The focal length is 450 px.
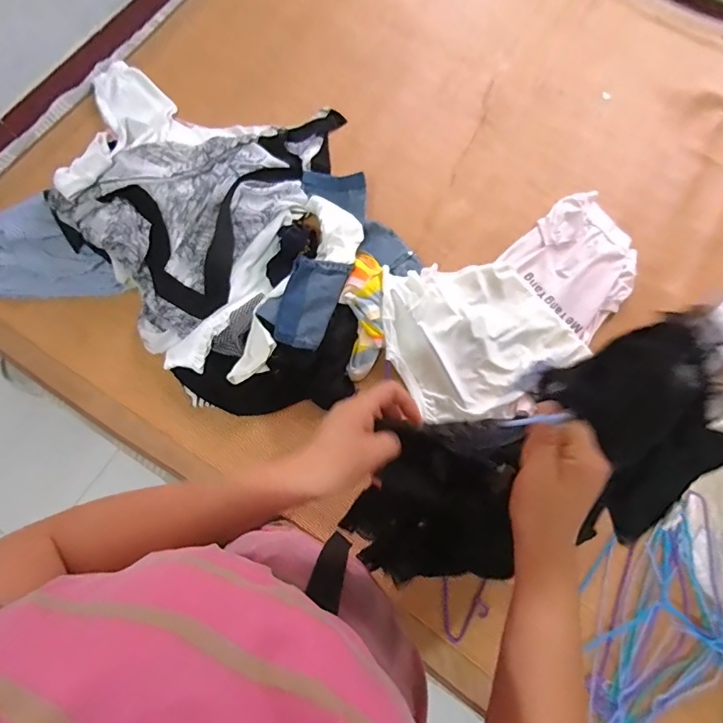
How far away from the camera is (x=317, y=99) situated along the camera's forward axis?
1167mm

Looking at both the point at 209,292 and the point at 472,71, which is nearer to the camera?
the point at 209,292

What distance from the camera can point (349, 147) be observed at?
107.8 centimetres

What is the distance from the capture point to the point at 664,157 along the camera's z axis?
1088mm

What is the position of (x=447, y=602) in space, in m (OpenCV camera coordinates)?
(0.155, 0.435, 0.804)

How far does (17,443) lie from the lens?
1475mm

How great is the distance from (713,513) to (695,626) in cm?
20.5

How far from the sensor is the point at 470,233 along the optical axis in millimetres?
1043

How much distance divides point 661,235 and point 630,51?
1.698ft

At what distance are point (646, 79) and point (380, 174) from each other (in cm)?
73.9

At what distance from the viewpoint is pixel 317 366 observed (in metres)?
0.891

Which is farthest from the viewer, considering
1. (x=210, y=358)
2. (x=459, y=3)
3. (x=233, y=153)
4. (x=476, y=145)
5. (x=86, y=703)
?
(x=459, y=3)

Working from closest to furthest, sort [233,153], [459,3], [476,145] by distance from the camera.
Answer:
[233,153]
[476,145]
[459,3]

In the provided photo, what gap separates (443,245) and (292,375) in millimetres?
463

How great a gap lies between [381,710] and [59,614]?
0.572 feet

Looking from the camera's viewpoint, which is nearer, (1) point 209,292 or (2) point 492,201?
(1) point 209,292

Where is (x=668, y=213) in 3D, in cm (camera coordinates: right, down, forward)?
(72.7, -35.1, 105.5)

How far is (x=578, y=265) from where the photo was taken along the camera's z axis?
3.271 ft

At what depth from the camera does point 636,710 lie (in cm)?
74.6

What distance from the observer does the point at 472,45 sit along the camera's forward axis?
1181 mm

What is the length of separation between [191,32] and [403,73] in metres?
0.566

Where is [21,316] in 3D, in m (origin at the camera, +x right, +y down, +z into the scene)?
(-0.709, -0.093, 0.928)

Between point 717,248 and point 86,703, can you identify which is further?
point 717,248
